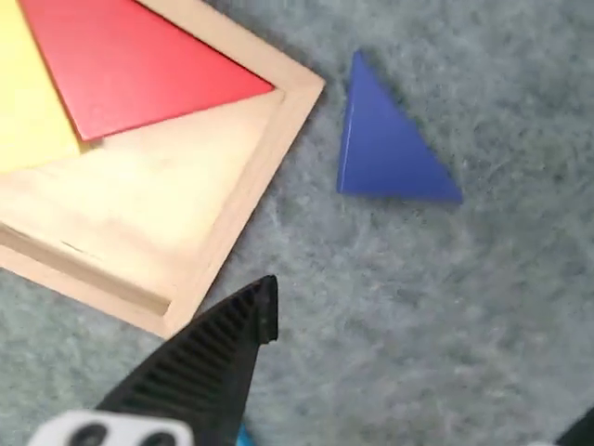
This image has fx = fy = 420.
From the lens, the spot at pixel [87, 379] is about 20 centimetres away.
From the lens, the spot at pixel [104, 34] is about 14 centimetres away.
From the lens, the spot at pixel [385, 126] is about 15 centimetres away.
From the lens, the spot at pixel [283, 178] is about 16 centimetres away.
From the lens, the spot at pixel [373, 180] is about 16 centimetres away.
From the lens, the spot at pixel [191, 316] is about 18 centimetres away.
